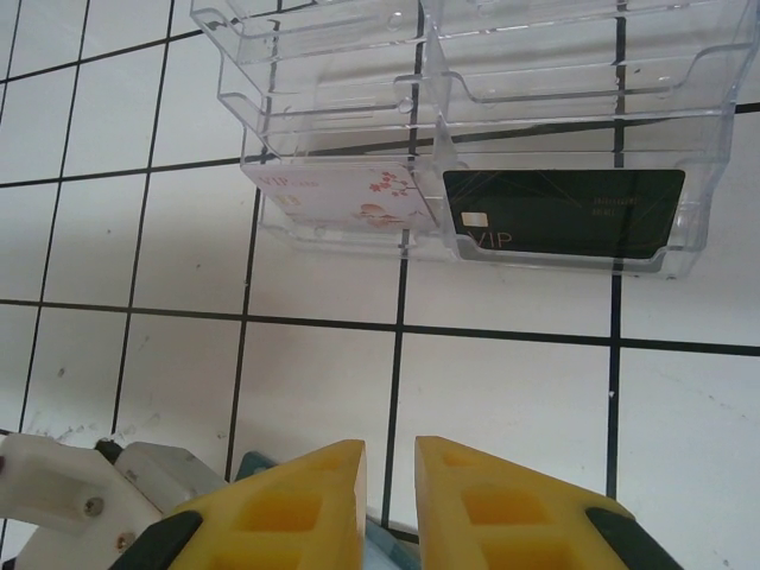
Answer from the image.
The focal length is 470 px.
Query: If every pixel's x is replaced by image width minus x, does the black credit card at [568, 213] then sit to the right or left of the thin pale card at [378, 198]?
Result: left
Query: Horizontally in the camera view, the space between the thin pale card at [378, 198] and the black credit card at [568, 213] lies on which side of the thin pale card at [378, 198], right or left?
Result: right
